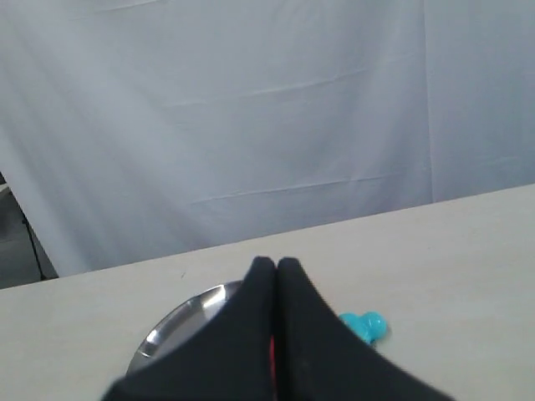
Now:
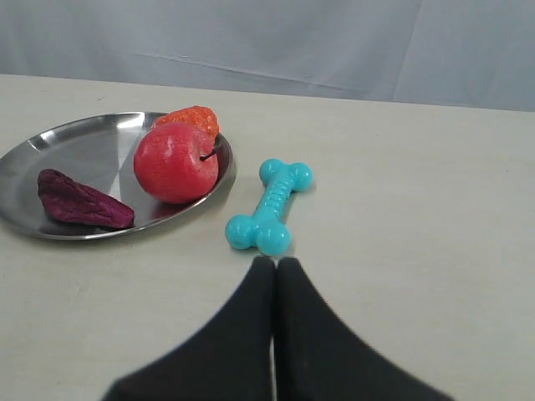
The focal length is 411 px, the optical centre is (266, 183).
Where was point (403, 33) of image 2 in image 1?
[420, 116]
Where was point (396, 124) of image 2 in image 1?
[443, 231]
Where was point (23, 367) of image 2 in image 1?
out of view
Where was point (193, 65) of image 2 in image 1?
[243, 197]
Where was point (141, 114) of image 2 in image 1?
[221, 286]
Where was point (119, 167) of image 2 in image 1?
hidden
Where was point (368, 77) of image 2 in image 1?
[401, 160]
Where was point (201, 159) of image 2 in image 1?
hidden
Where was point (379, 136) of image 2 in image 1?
[431, 250]
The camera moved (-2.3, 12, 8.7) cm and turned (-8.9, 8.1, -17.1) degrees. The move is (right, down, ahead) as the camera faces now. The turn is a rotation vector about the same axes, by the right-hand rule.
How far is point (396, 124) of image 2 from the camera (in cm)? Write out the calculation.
Same point in image 1: (443, 231)
Lens distortion: small
With the camera's turn undone = (443, 231) rotated by (8.9, -8.1, 17.1) degrees = (365, 206)
Parallax in y = 206 − 124 = 82 px
Pixels from centre = 206 − 183 = 23 px
Depth = (focal length × move down − pixels from centre × move ahead) / parallax = (411 × 12 − 23 × 8.7) / 82 = (4932 − 200.1) / 82 = 4731.9 / 82 = 57.7 cm
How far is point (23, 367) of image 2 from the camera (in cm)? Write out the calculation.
Same point in image 1: out of view, so can't triangulate
Depth ≈ 28.1 cm
